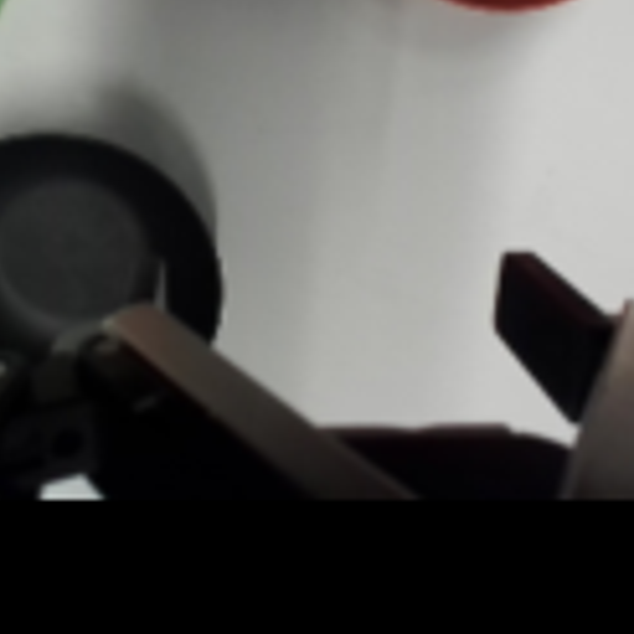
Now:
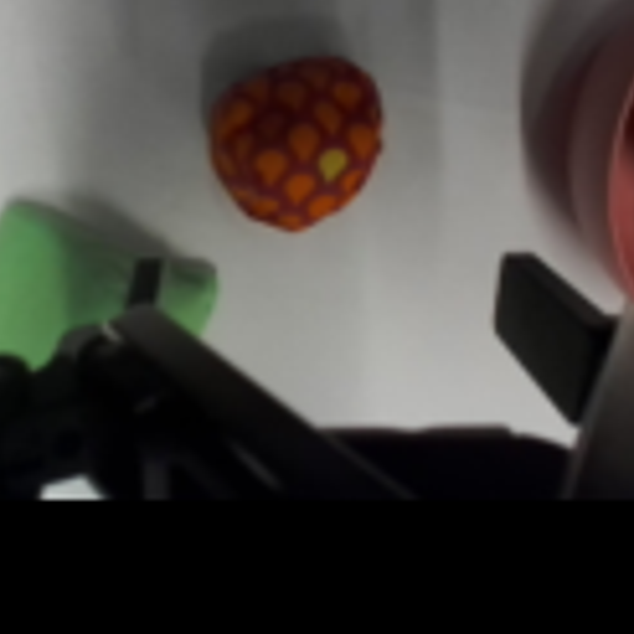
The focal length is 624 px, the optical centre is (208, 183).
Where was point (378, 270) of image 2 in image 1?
out of view
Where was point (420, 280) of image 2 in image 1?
out of view
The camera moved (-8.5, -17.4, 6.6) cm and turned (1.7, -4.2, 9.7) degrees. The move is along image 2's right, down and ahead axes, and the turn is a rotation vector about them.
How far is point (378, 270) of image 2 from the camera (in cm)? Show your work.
Same point in image 1: out of view, so can't triangulate
Depth by eye ~ 28.0 cm
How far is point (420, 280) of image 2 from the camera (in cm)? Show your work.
Same point in image 1: out of view, so can't triangulate
Depth by eye ~ 28.2 cm
